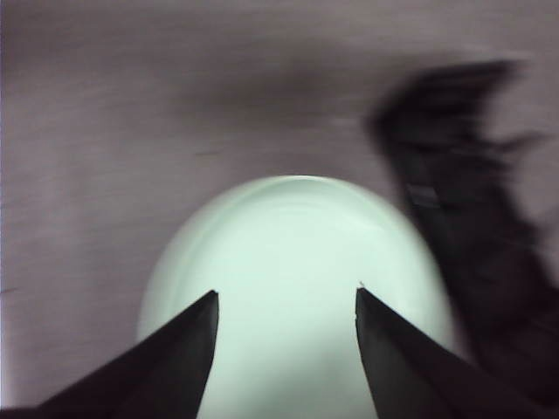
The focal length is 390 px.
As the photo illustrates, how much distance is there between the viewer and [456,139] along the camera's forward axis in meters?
0.390

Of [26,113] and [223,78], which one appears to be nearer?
[26,113]

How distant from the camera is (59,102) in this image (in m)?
0.281

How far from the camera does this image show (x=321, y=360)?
0.271m

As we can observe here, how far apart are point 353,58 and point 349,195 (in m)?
0.148

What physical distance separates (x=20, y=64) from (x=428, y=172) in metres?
0.337

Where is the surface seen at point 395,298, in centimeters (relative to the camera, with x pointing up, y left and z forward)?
(-7.0, -8.4, 30.6)

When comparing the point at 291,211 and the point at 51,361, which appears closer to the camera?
the point at 51,361

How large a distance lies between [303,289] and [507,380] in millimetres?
187

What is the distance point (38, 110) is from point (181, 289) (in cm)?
16.0

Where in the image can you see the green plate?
(287,235)

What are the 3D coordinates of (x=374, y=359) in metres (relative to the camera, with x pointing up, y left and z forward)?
(-0.039, -0.023, 0.103)

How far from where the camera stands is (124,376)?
0.249 ft

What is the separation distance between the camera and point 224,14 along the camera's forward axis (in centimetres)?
35.2

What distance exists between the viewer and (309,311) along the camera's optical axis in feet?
0.900

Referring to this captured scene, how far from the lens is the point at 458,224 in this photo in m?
0.349

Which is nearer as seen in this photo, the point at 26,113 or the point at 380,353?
the point at 380,353

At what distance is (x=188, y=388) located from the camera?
95 mm
